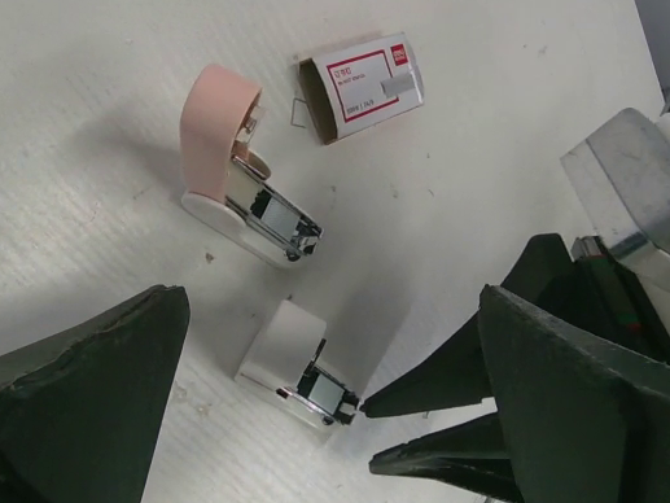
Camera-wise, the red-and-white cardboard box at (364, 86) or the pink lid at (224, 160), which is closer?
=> pink lid
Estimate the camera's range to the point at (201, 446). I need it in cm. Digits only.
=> 20.1
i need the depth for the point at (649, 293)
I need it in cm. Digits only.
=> 16.4
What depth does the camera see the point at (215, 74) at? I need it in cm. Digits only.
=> 13.3
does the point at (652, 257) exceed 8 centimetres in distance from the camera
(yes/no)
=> yes
